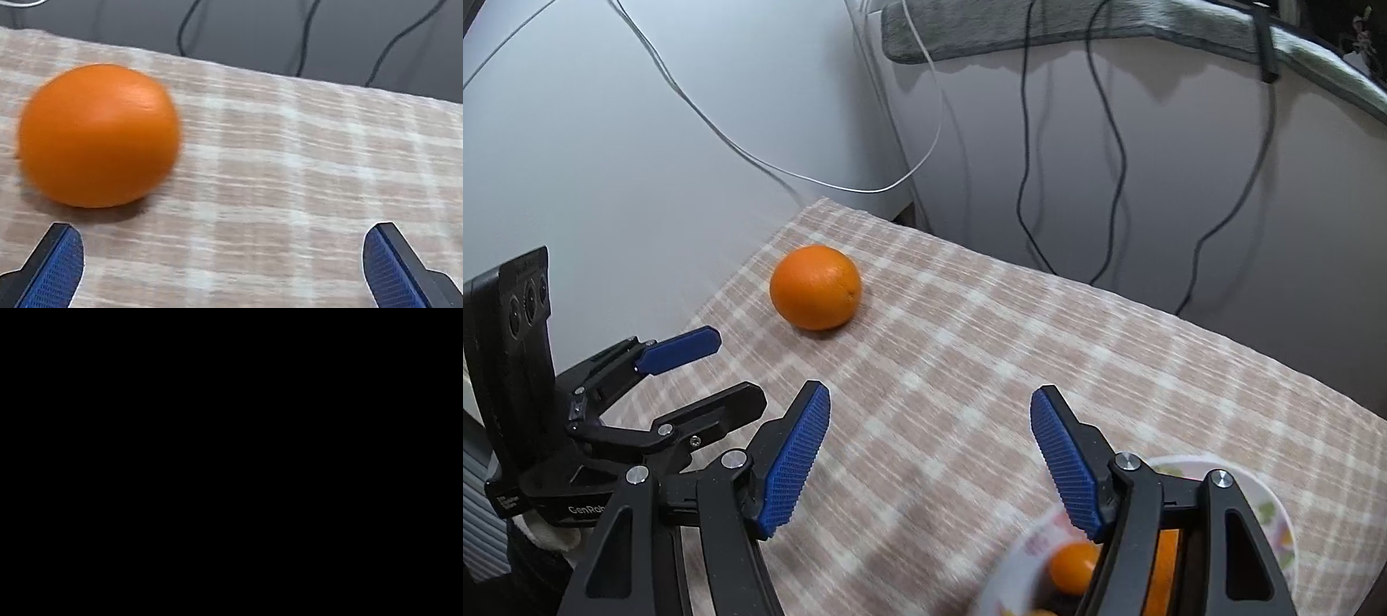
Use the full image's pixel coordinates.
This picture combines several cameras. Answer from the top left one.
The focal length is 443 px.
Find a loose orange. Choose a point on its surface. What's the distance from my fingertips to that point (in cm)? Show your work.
Where the fingertips would meet: at (222, 226), depth ≈ 13.1 cm
Loose orange: at (97, 135), depth ≈ 17.3 cm
Forward = object depth - fingertip depth = 17.3 - 13.1 = 4.2 cm
Right of the fingertips ≈ -5.0 cm
Down from the fingertips ≈ -2.5 cm
Total distance = √(forward² + right² + down²) = √(4.2² + (-5.0)² + (-2.5)²) = 7.0 cm
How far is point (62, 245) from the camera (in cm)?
10.4
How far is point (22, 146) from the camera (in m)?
0.172
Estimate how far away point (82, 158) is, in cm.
17.2
